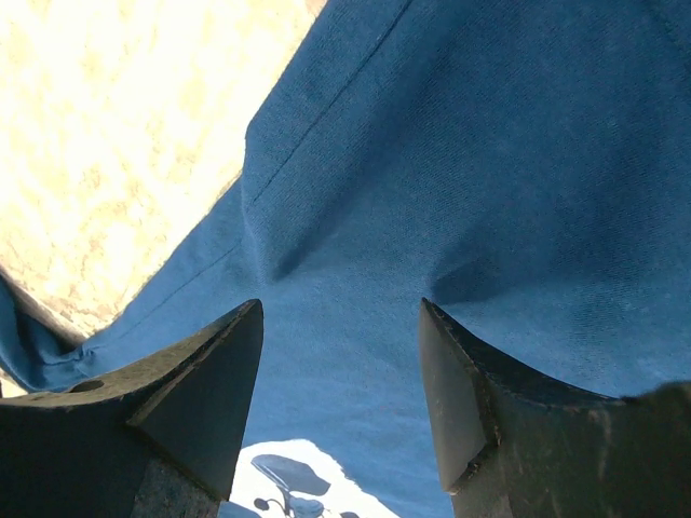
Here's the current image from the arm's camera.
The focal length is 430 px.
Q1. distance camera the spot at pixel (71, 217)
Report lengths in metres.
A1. 0.212 m

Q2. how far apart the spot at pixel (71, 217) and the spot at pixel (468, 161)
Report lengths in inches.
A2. 7.8 in

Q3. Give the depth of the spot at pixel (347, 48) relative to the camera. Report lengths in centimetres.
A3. 10.3 cm

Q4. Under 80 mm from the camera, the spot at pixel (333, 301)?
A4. No

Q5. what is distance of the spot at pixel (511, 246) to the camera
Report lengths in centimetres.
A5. 12.9 cm

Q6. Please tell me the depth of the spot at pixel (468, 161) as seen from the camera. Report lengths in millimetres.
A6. 117 mm

